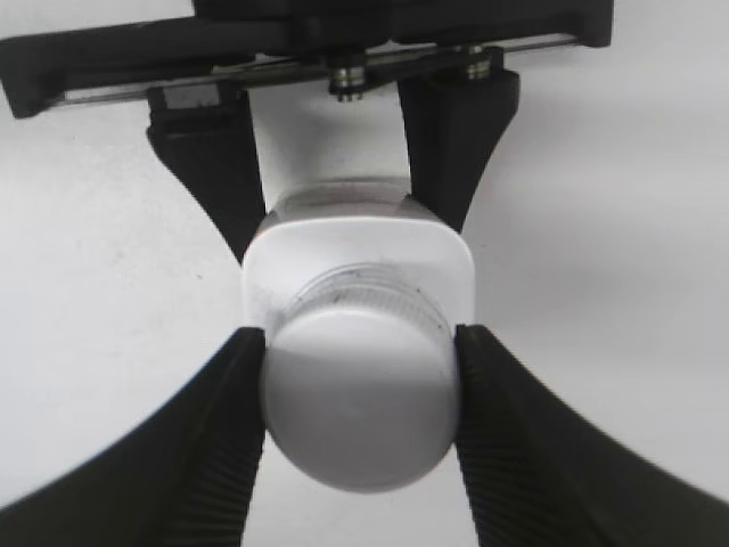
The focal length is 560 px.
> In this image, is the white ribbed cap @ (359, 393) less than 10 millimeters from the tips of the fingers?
No.
